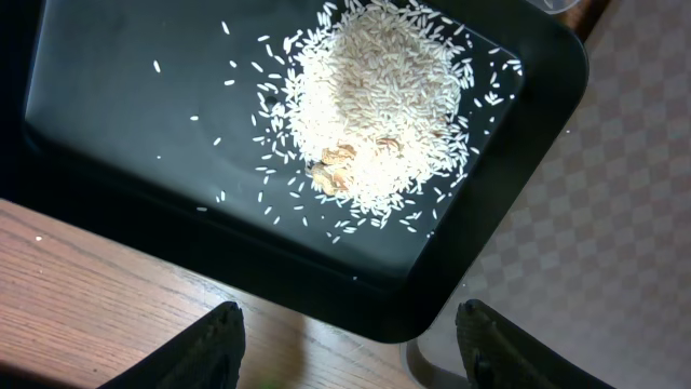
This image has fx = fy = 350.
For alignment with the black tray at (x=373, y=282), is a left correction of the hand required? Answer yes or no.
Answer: no
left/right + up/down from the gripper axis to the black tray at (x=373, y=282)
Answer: right 1.7 cm, down 8.5 cm
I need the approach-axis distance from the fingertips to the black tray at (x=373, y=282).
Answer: 11.7 cm
